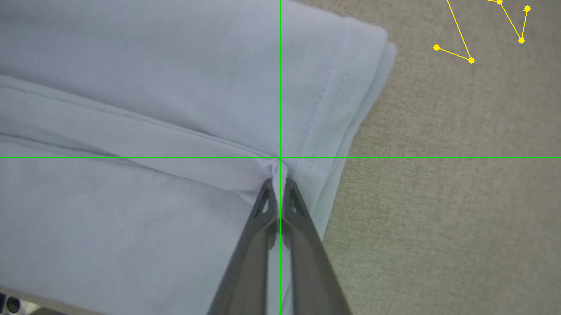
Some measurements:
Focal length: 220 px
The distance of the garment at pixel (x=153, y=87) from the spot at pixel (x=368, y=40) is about 10.1 centimetres.
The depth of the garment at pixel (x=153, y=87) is 10.1 centimetres.
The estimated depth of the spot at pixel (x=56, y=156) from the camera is 10.1 centimetres.
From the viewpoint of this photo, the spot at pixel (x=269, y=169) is 10.0 centimetres away.
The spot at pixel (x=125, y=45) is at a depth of 9.9 centimetres.
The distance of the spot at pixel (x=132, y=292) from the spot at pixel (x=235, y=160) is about 8.6 centimetres.
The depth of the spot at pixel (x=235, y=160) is 10.1 centimetres.
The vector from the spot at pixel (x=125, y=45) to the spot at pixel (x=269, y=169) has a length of 8.9 centimetres.
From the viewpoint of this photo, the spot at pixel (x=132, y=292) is 10.5 centimetres away.
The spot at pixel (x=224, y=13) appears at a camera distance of 9.7 centimetres.
